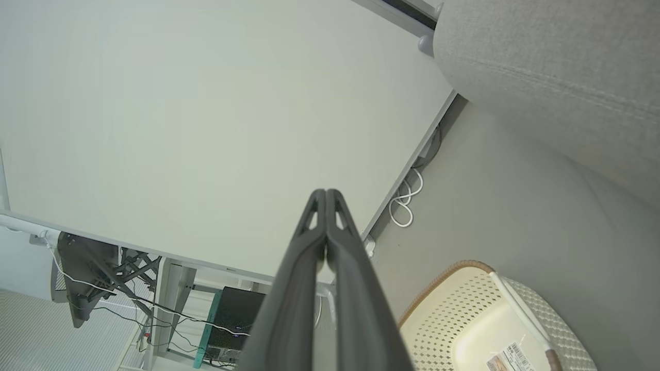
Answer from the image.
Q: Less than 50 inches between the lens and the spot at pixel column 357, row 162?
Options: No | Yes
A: Yes
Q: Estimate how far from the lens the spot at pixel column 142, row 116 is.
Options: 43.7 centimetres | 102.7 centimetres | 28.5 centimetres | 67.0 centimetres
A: 67.0 centimetres
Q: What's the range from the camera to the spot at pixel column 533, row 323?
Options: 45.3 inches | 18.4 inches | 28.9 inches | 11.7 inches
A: 11.7 inches
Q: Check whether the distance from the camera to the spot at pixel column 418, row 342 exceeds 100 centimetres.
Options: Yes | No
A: No
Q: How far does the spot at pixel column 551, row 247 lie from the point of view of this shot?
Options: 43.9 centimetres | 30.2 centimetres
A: 43.9 centimetres
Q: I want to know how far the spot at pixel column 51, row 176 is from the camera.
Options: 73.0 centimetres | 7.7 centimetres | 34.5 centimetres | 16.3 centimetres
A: 73.0 centimetres
